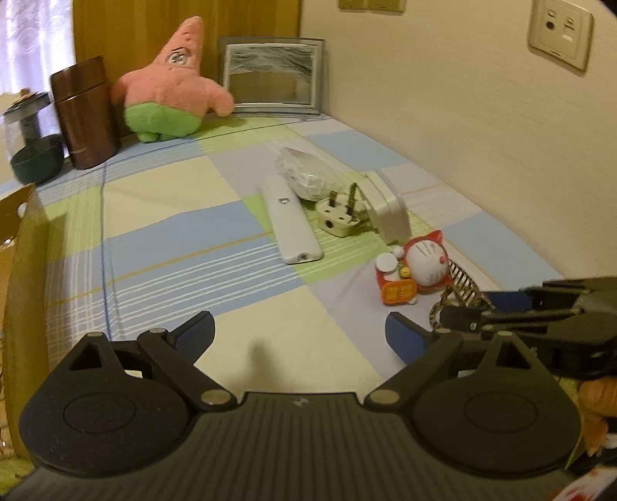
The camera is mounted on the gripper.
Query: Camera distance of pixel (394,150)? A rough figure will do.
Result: 47 cm
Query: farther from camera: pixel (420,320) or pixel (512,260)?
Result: Pixel (512,260)
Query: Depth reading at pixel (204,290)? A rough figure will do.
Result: 23 cm
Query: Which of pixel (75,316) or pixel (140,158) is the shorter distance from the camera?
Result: Pixel (75,316)
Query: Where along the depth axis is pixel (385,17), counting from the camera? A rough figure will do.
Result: 36 cm
